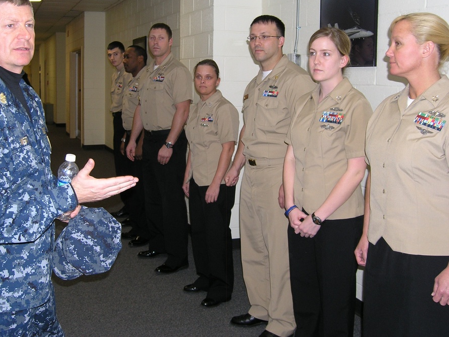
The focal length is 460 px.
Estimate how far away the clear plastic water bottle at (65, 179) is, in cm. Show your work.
Endpoints: (71, 153), (59, 219)
Real size ≈ 21.2 cm
Size in pixels = √((71 - 59)² + (219 - 153)²) = 67 px
Depth = focal length · real size / size in pixels = 460 · 21.2 / 67 = 145.6 cm
